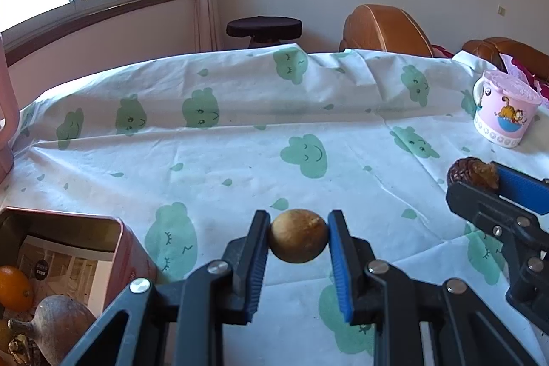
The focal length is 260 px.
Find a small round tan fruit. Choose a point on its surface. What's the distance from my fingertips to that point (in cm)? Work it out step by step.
Where the fingertips would meet: at (298, 220), depth ≈ 13.1 cm
Small round tan fruit: at (298, 241), depth ≈ 10.3 cm
Forward = object depth − fingertip depth = 10.3 − 13.1 = -2.8 cm
Right of the fingertips ≈ 0.0 cm
Down from the fingertips ≈ 0.2 cm
Straight-line distance = √(forward² + right² + down²) = √((-2.8)² + 0.0² + 0.2²) = 2.8 cm
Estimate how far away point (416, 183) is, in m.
0.22
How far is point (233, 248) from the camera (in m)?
0.09
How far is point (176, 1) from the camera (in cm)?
158.0
